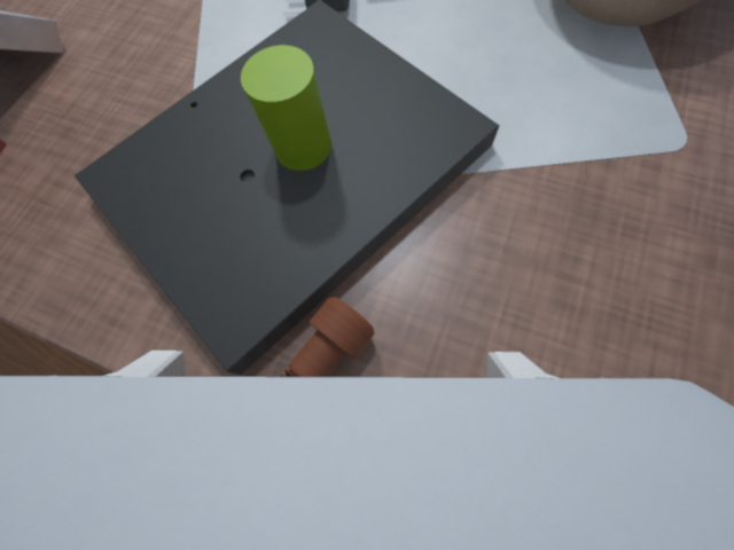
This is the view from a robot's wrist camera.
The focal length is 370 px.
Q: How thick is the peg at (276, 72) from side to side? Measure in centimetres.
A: Approx. 3 centimeters
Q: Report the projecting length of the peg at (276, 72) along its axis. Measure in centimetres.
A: Approx. 4 centimeters
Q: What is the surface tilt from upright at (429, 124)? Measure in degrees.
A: Approx. 90 degrees
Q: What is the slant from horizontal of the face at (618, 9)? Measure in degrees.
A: Approx. 58 degrees
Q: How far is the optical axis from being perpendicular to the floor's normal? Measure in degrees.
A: Approx. 70 degrees
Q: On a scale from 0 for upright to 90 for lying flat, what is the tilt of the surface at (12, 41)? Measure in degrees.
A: Approx. 0 degrees
